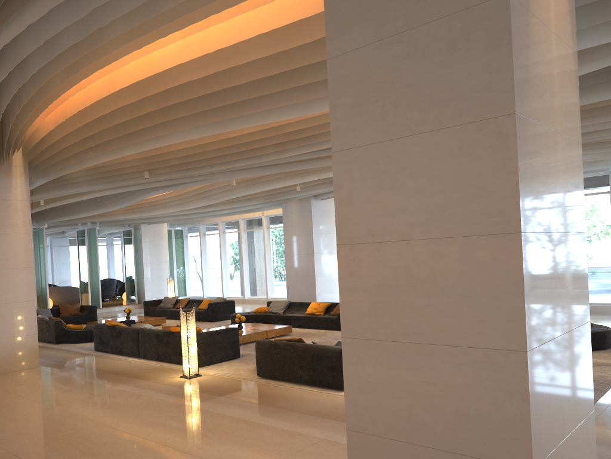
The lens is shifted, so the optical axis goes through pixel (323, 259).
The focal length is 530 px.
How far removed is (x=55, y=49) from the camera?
4.60m

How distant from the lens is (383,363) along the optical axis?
3.37m

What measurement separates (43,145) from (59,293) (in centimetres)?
1534

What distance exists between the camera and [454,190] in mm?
3006

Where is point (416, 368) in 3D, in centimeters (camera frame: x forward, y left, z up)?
(321, -56, -66)

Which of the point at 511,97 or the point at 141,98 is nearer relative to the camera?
the point at 511,97

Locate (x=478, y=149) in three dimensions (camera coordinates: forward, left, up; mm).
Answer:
(2902, -850, 604)

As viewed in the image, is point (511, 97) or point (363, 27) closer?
point (511, 97)

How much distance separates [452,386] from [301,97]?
161 inches

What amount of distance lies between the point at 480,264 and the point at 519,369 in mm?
590

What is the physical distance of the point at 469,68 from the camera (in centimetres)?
292

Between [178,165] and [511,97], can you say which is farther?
[178,165]

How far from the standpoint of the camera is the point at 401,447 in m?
3.31

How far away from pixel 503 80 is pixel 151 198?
51.3ft

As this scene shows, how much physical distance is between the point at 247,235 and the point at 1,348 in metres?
12.9

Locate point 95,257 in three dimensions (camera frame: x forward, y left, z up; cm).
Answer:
(2118, 915, 11)

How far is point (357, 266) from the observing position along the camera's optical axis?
11.4ft

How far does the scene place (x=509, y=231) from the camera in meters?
2.81

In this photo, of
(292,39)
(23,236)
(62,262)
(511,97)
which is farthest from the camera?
(62,262)

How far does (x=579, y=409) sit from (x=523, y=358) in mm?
1004

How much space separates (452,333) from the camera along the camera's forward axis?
120 inches

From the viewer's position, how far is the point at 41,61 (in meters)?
4.83

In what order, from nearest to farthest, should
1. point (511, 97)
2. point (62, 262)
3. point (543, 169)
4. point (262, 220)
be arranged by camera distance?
point (511, 97) → point (543, 169) → point (262, 220) → point (62, 262)
